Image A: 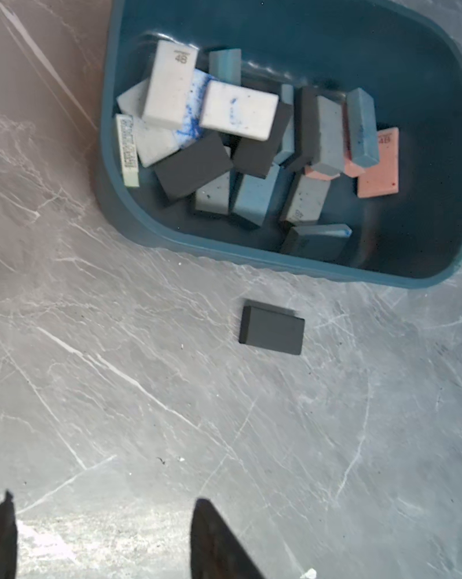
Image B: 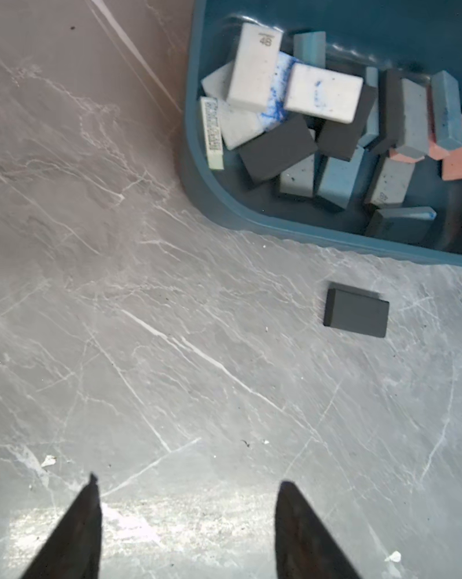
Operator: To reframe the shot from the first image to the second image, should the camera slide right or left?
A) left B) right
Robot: A) left
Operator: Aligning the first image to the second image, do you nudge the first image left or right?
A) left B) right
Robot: B) right
